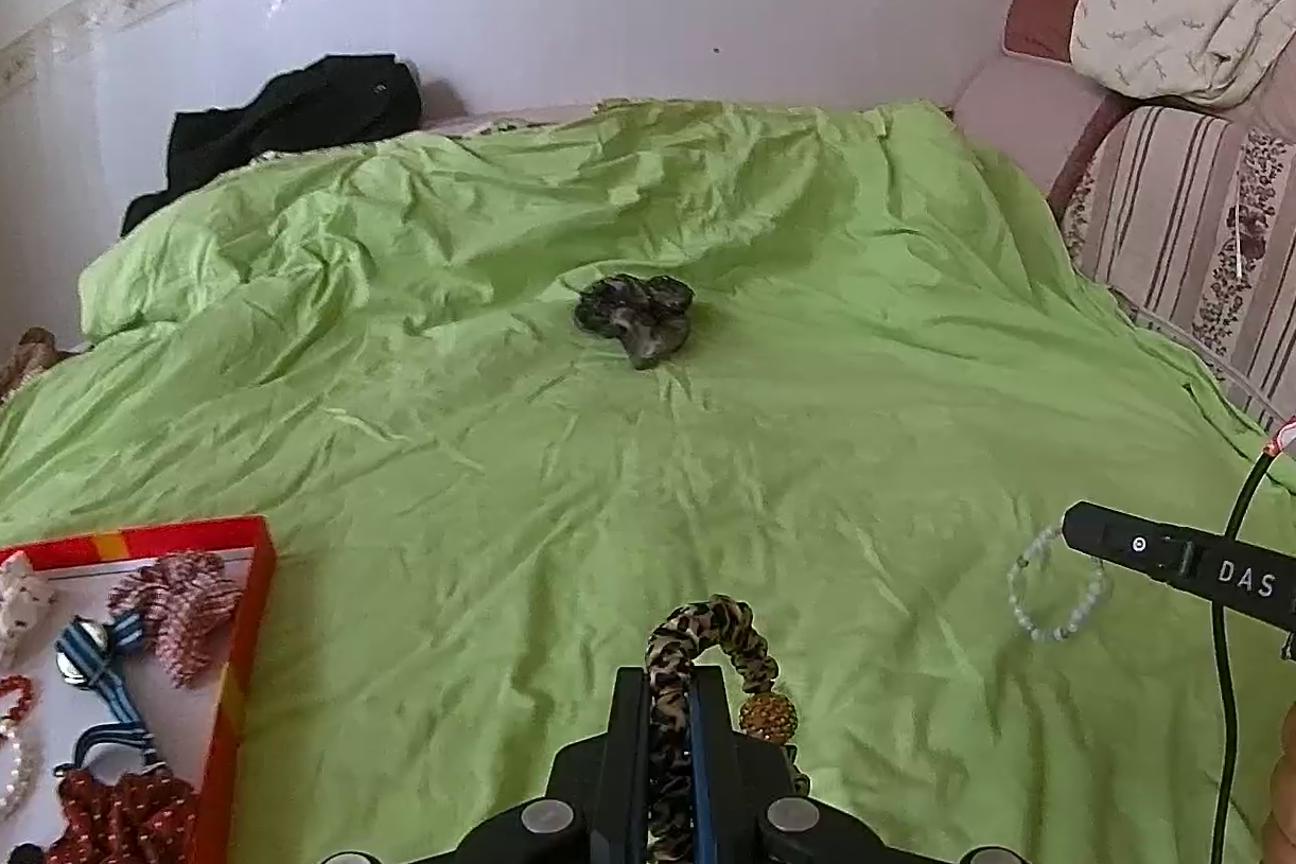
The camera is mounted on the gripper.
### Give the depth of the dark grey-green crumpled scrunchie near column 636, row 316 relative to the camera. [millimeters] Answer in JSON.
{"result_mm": 503}

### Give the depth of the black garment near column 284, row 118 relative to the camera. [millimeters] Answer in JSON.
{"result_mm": 566}

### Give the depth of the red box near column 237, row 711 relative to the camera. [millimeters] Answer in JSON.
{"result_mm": 247}

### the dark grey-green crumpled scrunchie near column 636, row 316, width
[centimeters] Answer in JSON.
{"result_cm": 8.9}

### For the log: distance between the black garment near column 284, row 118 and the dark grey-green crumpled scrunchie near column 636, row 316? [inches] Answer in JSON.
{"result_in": 21.2}

